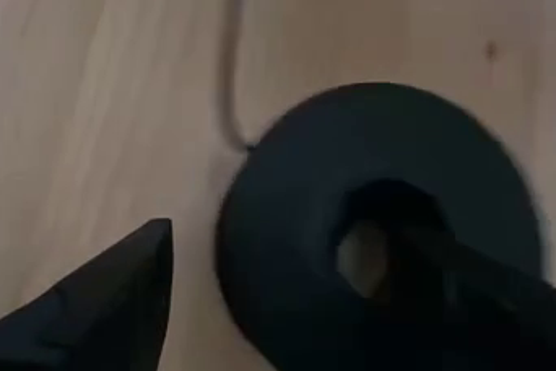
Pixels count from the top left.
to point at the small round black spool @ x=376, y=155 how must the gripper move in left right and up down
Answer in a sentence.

To center the small round black spool @ x=376, y=155 on the tool axis, the gripper moves 0.7 inches right and 0.7 inches up.

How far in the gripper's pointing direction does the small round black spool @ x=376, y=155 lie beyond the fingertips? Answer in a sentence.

The fingertips would draw level with the small round black spool @ x=376, y=155 after a forward move of 0.2 inches.

